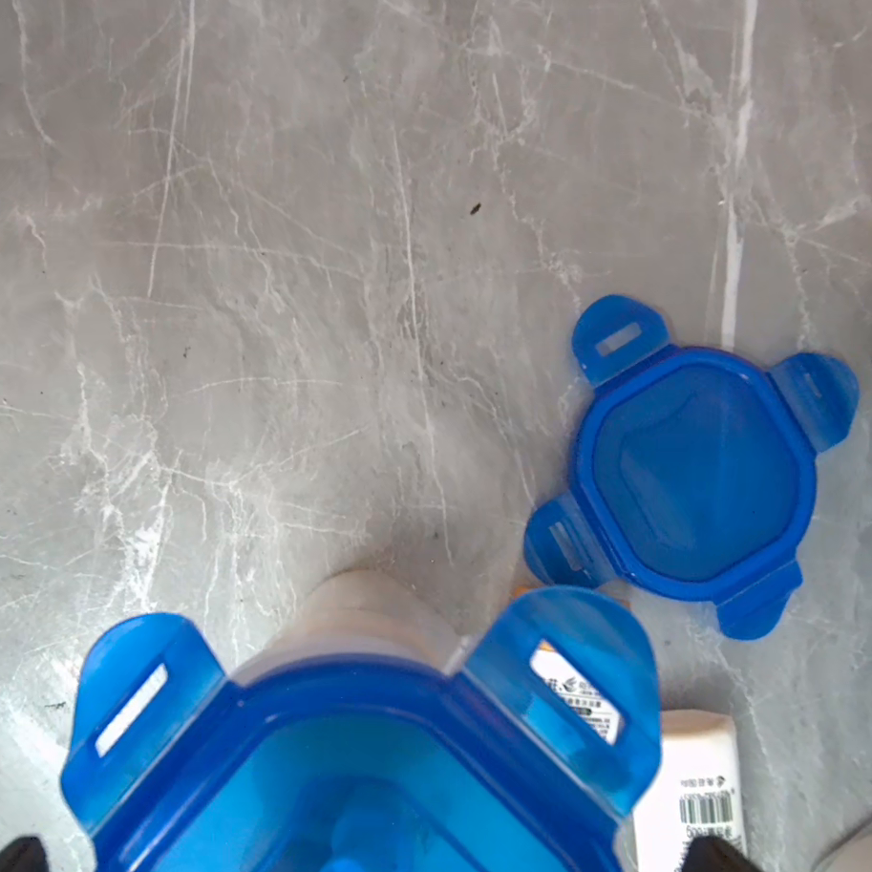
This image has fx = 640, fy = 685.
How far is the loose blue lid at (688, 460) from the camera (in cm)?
21.6
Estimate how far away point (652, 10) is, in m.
0.24
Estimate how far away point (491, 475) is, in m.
0.24
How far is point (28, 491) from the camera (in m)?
0.25
